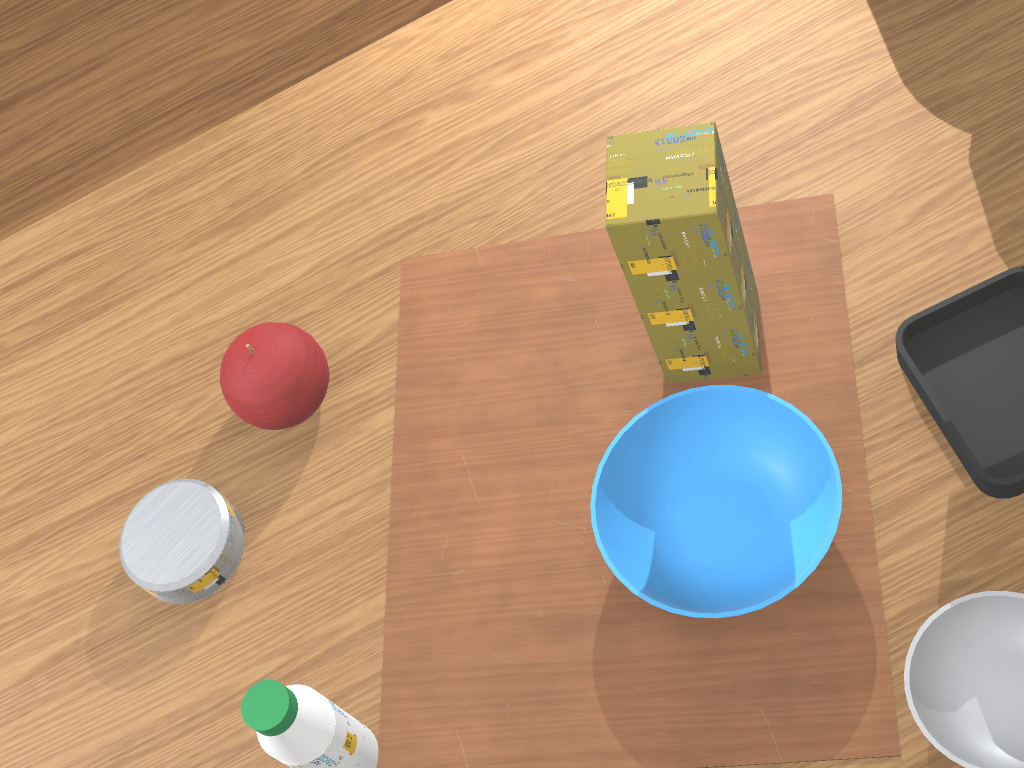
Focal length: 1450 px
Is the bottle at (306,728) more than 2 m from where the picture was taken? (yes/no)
no
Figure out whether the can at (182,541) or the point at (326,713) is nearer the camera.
the point at (326,713)
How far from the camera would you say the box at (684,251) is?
roughly 0.856 m
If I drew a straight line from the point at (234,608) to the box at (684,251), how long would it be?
roughly 0.412 m
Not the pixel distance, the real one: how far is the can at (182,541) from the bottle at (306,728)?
roughly 0.216 m
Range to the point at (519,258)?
roughly 1.087 m
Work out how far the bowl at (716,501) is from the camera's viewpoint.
roughly 0.950 m
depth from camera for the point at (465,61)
roughly 1.195 m
